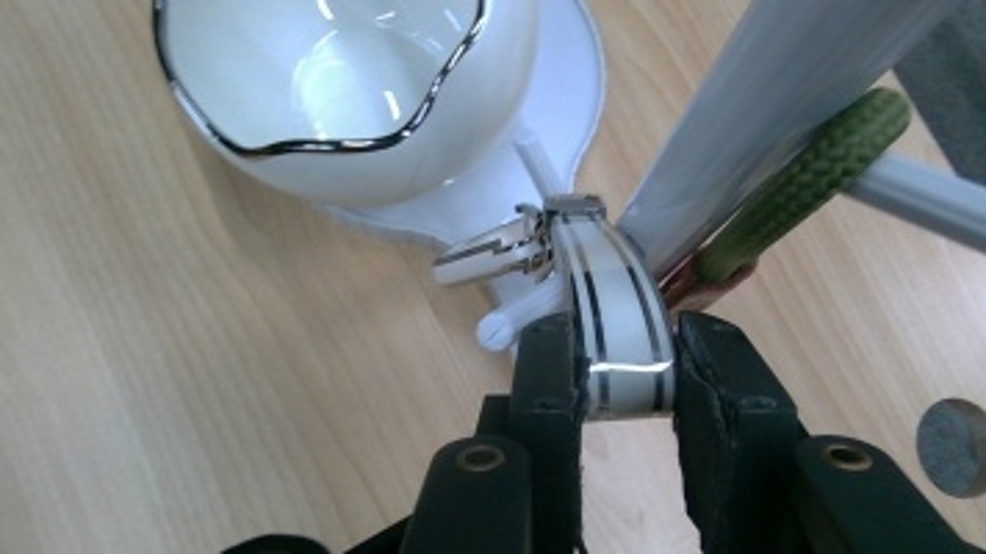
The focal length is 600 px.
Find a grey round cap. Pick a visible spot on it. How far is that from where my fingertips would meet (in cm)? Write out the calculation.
Where the fingertips would meet: pixel (625, 367), depth ≈ 11.2 cm
Grey round cap: pixel (959, 447), depth ≈ 30.6 cm
Forward = object depth − fingertip depth = 30.6 − 11.2 = 19.4 cm
Right of the fingertips ≈ 18.7 cm
Down from the fingertips ≈ 5.3 cm
Total distance = √(forward² + right² + down²) = √(19.4² + 18.7² + 5.3²) = 27.5 cm
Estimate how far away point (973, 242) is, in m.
0.081
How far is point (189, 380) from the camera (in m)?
0.249
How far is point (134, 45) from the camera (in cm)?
27.3
